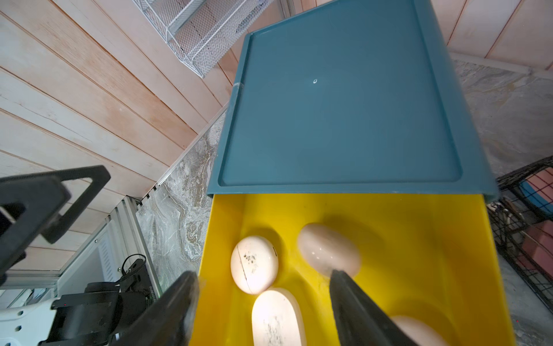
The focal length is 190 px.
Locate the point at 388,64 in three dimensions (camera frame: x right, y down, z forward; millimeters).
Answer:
(99, -79, 154)

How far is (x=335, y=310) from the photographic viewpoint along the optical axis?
3.60 inches

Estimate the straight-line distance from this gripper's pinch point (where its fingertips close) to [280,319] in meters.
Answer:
0.088

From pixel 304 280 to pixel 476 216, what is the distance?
0.128 m

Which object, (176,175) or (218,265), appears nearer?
(218,265)

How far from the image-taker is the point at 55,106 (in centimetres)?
38.8

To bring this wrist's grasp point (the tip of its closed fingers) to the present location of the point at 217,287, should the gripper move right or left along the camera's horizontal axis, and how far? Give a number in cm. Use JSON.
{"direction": "left", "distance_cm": 4.5}

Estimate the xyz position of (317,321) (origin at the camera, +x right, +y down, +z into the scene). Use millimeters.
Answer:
(44, 117, 161)

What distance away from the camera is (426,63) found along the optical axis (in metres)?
0.142

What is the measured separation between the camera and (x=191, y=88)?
54.2cm

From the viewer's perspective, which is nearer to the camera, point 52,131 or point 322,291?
point 322,291

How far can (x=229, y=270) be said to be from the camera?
0.193m

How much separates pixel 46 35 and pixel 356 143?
0.534 m

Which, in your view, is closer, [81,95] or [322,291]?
[322,291]

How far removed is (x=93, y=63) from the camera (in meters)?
0.395

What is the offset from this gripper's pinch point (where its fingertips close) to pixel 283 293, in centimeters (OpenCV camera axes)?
(1.5, 4.6, 6.8)

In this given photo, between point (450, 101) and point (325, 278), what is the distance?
0.153 metres

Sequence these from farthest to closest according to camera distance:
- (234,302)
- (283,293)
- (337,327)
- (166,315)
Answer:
(234,302), (283,293), (337,327), (166,315)

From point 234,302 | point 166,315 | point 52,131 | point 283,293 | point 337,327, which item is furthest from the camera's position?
point 52,131

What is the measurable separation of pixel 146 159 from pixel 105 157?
0.092 metres

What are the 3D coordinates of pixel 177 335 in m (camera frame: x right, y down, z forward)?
(-0.035, 0.062, 0.078)

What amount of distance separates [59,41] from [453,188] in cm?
58.5

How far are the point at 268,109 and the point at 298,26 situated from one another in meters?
0.105

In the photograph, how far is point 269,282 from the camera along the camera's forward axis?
176mm

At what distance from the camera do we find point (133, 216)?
0.542 m

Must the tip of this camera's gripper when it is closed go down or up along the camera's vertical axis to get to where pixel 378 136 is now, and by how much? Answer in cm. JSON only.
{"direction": "up", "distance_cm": 7.3}

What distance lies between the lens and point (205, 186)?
481 millimetres
